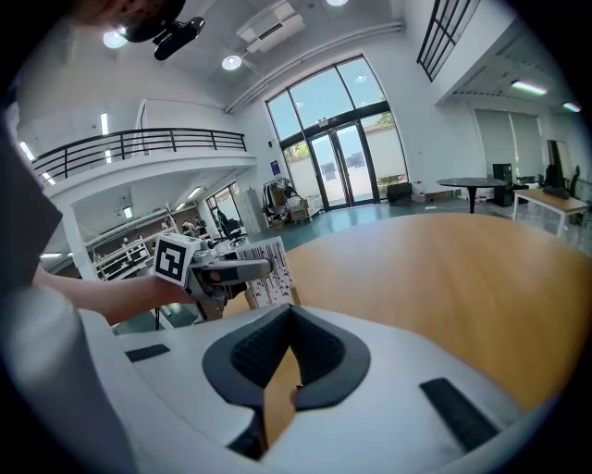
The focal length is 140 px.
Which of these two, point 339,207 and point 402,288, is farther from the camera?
point 339,207

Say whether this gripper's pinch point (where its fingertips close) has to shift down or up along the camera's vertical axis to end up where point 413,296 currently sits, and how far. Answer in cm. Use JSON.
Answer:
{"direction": "down", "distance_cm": 4.7}

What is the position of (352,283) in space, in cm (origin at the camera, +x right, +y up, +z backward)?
(12.3, -9.6, -26.4)

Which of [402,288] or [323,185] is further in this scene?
[323,185]

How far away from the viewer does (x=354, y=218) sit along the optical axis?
2811mm

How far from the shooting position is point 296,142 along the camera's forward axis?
3.585 m

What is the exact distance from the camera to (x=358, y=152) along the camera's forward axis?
10.048ft

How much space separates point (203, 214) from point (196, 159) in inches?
156.29

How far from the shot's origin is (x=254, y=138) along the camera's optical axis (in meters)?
3.886

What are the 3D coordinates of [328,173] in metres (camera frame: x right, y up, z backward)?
(1.014, 1.774, -3.653)

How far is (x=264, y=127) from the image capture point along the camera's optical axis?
3.612 meters

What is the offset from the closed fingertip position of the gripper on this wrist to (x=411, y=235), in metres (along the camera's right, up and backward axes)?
(0.333, 0.056, -0.211)

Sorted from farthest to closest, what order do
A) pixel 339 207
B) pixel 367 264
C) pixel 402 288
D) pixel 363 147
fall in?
1. pixel 339 207
2. pixel 363 147
3. pixel 367 264
4. pixel 402 288

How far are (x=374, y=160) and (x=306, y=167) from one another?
73.14 inches

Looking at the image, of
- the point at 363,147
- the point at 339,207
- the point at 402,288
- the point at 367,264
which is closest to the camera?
the point at 402,288

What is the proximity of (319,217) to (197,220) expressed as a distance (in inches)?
212.39

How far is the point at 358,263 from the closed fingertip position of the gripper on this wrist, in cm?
26.5

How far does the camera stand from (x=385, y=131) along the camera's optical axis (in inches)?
100.10

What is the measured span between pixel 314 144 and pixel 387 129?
194.5cm

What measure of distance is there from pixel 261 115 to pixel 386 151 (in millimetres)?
3729

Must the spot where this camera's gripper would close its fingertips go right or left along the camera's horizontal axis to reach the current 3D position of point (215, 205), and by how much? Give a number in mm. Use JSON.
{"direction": "left", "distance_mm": 3534}

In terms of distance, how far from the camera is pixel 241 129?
12.819 ft

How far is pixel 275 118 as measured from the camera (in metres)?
3.504

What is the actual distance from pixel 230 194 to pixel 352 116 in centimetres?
511.3

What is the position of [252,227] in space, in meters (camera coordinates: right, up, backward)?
(-1.469, 0.346, -4.934)

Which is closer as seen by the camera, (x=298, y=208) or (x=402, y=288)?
(x=402, y=288)

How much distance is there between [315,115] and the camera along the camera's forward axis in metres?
3.036
